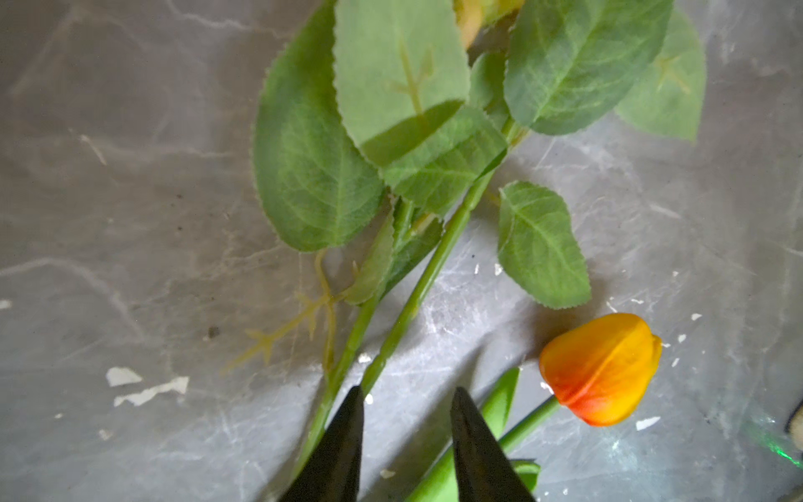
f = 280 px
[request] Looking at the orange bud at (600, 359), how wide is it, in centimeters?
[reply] Around 4.4 cm across.
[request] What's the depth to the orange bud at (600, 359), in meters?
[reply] It's 0.106 m away.
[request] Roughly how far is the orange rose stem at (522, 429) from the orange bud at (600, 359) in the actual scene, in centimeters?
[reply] ~5.6 cm
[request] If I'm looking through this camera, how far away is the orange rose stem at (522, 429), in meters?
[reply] 0.136 m from the camera.
